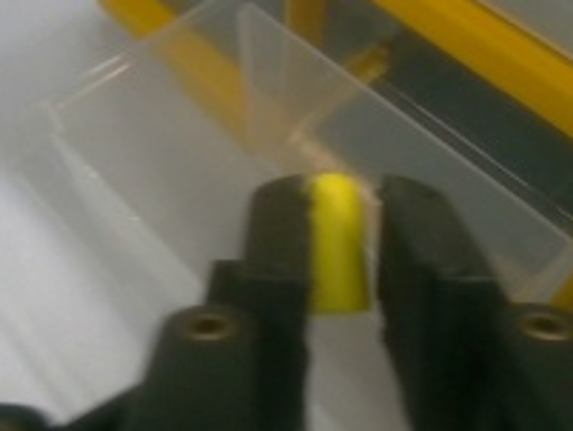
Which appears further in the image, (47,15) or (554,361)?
(47,15)

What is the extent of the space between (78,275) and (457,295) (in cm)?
20.1

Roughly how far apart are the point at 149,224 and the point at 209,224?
25 mm

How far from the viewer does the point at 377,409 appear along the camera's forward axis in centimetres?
22.0

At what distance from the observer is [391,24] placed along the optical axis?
189mm

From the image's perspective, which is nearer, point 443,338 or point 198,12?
point 443,338

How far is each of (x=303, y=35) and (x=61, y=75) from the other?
5.85 inches

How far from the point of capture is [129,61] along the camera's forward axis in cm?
16.3

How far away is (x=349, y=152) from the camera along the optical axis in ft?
0.630

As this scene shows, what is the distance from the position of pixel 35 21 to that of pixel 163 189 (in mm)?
129

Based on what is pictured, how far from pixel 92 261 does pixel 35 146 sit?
0.066m

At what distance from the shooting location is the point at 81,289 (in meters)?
0.240

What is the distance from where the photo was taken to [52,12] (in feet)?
1.049

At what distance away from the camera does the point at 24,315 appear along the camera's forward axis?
0.234m

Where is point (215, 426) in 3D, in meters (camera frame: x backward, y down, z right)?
(-0.053, 0.018, -0.006)

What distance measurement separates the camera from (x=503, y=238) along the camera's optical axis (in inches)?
6.20

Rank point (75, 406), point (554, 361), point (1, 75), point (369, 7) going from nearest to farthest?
point (554, 361), point (369, 7), point (75, 406), point (1, 75)

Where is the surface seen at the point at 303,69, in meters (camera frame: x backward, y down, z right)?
(-0.180, -0.043, 0.005)

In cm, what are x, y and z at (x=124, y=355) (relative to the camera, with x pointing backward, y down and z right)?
(-22.8, 5.0, -5.9)

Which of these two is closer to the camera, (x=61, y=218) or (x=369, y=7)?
(x=369, y=7)

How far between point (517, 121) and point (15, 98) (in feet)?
0.745

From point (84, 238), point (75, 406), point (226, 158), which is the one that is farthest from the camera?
point (226, 158)

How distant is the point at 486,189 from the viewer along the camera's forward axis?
0.153 meters
